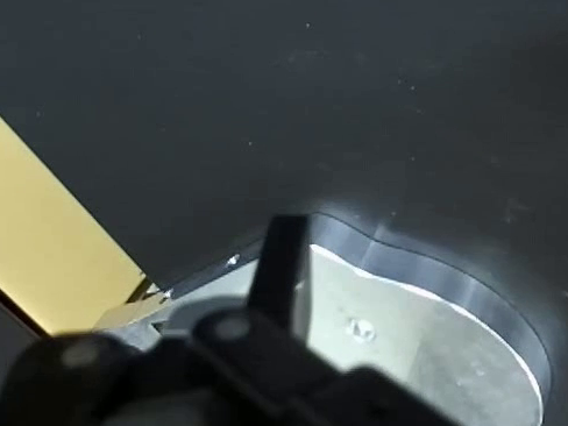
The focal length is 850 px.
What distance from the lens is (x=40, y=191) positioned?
121.8cm

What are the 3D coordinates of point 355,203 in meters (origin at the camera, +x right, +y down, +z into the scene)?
(0.032, -0.005, 0.381)

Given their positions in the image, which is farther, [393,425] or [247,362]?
[247,362]

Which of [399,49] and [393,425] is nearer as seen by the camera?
[393,425]

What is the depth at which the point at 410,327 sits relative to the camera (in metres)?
0.40

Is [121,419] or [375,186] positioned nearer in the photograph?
[121,419]

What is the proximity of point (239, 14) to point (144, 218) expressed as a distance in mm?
158

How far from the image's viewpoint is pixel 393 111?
33.4 cm

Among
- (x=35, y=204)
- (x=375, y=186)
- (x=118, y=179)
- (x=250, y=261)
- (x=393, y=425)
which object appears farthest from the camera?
(x=35, y=204)

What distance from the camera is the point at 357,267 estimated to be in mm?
382

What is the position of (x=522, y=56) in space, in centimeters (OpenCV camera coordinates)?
(8.4, -5.5, 29.0)

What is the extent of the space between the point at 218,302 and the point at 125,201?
0.07 metres

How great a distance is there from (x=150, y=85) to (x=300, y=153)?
0.243 feet

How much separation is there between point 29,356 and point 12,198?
1.13m

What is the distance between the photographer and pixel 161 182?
0.43 metres

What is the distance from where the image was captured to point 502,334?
37.5cm

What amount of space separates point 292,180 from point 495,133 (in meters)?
0.10

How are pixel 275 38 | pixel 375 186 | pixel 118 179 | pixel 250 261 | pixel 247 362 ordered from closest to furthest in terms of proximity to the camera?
1. pixel 247 362
2. pixel 275 38
3. pixel 375 186
4. pixel 250 261
5. pixel 118 179

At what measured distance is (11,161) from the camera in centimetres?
119.8

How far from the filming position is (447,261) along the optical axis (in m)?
0.38

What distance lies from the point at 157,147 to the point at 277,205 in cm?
6.4

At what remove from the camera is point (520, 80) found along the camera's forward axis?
297 mm

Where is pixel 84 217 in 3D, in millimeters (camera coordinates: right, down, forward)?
(-278, 4, 1253)
